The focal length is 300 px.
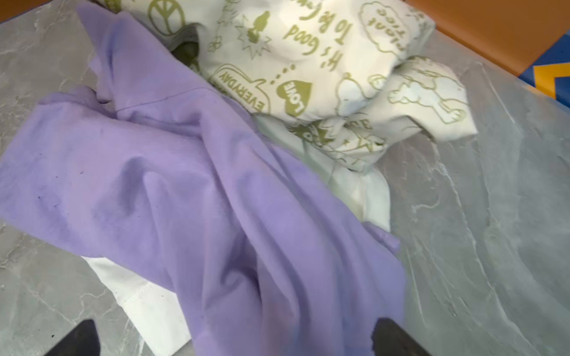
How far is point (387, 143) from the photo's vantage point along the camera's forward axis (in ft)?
0.892

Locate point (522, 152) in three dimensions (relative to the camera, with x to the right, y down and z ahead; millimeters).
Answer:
(281, -30, 411)

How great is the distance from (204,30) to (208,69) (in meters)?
0.041

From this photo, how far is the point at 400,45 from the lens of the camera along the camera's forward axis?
0.209 meters

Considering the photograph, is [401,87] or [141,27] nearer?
[141,27]

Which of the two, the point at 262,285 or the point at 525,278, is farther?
the point at 525,278

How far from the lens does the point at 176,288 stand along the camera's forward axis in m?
0.214

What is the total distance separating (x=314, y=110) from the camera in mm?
216

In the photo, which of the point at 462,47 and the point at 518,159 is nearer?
the point at 518,159

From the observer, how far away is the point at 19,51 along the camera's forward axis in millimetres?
347

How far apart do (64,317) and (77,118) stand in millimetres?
171

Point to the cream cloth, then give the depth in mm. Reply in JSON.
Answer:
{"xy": [303, 45], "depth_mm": 216}

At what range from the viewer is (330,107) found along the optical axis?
21.3 cm

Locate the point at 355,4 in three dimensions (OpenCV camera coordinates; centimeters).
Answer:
(4.6, -11.2, 20.9)

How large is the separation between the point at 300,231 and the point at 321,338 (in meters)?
0.057

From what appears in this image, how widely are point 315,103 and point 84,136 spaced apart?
160 millimetres

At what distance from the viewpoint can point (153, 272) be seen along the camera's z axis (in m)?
0.210

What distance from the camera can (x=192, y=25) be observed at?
0.209 m
